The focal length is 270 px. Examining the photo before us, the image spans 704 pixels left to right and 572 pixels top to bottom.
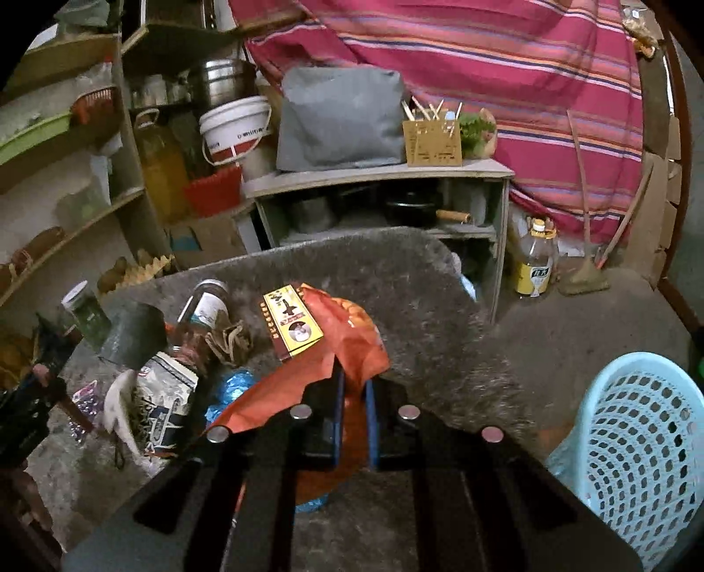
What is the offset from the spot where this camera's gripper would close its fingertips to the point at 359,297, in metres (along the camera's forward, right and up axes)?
(0.186, 0.006, 0.026)

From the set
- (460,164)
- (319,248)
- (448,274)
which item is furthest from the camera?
(460,164)

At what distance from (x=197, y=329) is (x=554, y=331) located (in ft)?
3.472

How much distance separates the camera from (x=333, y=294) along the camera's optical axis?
1.078ft

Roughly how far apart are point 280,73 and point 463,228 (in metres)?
0.961

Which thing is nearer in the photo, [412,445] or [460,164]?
[412,445]

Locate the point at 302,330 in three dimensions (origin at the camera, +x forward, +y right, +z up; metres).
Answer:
(0.259, -0.049, -0.040)

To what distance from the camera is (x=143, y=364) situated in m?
0.205

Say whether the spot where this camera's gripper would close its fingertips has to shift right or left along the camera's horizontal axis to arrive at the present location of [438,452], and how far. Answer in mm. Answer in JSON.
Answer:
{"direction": "right", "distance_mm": 21}

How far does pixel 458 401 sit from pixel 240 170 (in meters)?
0.872

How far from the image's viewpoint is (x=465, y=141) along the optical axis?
2.264 feet

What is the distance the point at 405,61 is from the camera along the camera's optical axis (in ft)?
2.387

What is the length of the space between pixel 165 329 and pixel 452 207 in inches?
31.76

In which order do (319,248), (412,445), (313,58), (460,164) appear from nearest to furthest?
1. (412,445)
2. (319,248)
3. (460,164)
4. (313,58)

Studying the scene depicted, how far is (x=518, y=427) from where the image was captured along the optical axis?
151 millimetres

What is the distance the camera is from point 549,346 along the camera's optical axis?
0.746 m

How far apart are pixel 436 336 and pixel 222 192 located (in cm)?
78.7

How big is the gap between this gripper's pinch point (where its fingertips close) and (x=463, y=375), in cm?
12.1

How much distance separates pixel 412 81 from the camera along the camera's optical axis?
777 mm

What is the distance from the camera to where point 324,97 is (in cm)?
64.4

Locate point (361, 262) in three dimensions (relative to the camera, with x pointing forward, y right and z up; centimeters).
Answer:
(38.0, 1.2, 3.7)

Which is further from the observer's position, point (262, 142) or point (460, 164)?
point (262, 142)

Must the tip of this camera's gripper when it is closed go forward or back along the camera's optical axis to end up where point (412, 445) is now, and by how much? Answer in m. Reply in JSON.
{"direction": "back", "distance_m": 0.063}

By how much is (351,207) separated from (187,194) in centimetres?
58.7

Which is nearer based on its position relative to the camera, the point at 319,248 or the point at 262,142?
the point at 319,248

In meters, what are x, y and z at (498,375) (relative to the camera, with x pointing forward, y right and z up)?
(0.194, 0.121, -0.072)

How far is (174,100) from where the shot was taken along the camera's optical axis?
0.773 meters
